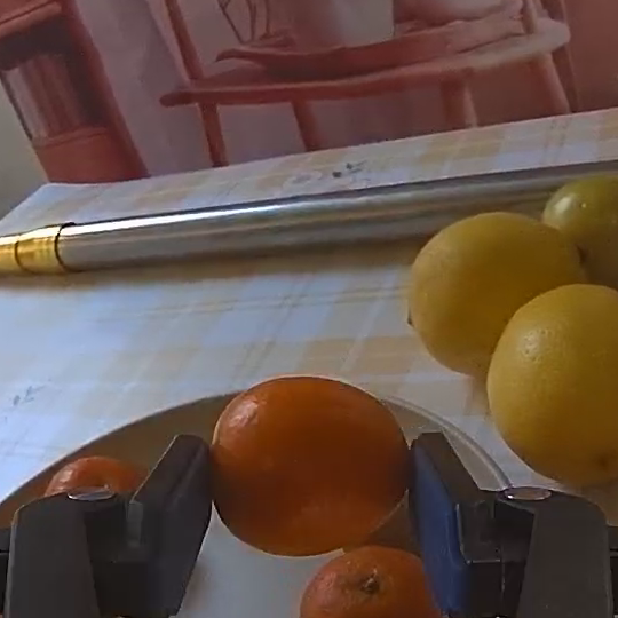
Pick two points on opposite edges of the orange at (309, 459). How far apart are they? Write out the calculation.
Real size ≈ 3.1 cm
Endpoints: (309, 377), (309, 554)
Size in the image = 554 - 377 = 177 px
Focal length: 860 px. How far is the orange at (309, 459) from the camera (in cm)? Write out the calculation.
Distance from the camera = focal length · real size / size in the image = 860 · 3.1 / 177 = 15.1 cm
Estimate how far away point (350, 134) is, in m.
0.895
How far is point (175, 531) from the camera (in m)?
0.110
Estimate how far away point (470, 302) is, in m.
0.272
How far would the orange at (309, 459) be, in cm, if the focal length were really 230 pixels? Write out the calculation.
Distance from the camera = focal length · real size / size in the image = 230 · 3.1 / 177 = 4.0 cm
